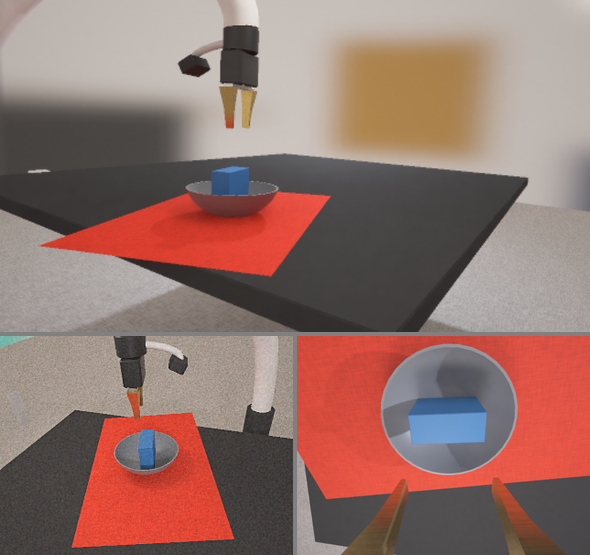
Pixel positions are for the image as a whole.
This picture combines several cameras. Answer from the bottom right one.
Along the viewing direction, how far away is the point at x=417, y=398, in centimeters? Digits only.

25.3

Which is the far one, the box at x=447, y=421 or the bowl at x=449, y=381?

bowl

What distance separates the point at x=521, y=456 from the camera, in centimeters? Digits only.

30.6

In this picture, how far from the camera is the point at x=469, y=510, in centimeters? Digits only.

37.1

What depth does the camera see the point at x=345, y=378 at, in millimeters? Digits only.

247

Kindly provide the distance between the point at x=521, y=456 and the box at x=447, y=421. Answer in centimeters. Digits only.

18.4

